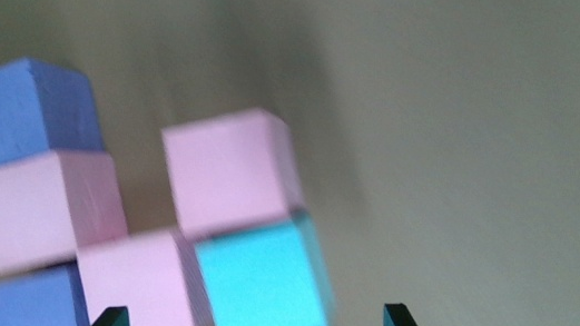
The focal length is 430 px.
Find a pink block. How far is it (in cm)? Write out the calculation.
Location: (52, 201)
Endpoints: (41, 154), (63, 260)
Size in the image = √((63 - 41)² + (260 - 154)²) = 108 px
Actual size ≈ 6.7 cm
Depth = focal length × actual size / size in the image = 430 × 6.7 / 108 = 26.7 cm
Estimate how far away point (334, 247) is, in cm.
28.7
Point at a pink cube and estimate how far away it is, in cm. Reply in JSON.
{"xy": [146, 273], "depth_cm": 24.8}
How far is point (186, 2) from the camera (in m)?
0.317
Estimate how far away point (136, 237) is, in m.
0.313
